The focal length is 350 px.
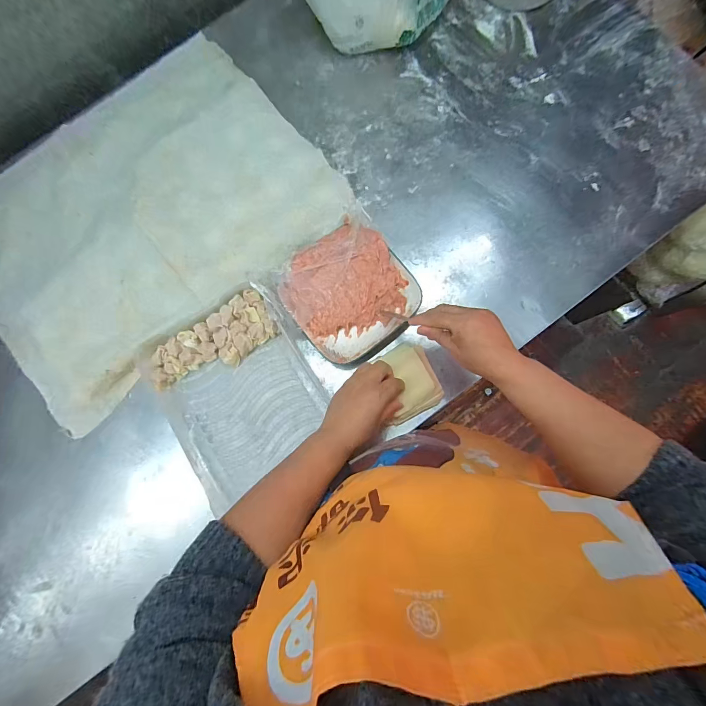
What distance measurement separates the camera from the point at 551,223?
55.5 centimetres

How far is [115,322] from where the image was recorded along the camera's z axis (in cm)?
53.2

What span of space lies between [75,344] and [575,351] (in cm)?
139.4

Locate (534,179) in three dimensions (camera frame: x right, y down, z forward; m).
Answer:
(0.293, -0.281, 0.561)

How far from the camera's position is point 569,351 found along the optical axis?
1.212 m

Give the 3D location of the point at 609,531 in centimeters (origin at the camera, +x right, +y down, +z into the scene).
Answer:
(15.1, 10.5, 20.3)

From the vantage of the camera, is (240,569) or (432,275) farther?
(432,275)

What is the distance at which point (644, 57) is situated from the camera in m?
0.580

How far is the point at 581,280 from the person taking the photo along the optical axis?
1.758 feet

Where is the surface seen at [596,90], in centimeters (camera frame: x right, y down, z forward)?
(40.6, -43.9, 57.8)

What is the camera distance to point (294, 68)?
0.611 m

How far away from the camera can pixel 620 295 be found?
1108 mm

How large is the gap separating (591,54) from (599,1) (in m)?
0.111

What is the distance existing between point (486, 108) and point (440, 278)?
0.305m

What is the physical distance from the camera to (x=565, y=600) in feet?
0.569

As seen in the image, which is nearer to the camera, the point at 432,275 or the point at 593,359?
the point at 432,275

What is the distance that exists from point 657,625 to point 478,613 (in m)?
0.077

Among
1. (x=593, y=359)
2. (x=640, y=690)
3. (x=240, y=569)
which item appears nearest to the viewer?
(x=640, y=690)

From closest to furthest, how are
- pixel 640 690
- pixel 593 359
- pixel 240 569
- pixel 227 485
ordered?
pixel 640 690 < pixel 240 569 < pixel 227 485 < pixel 593 359

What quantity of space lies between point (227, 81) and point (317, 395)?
556 mm

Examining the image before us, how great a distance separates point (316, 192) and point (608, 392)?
4.188ft

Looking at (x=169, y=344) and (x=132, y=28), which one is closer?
(x=169, y=344)

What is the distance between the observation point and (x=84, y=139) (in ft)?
1.960
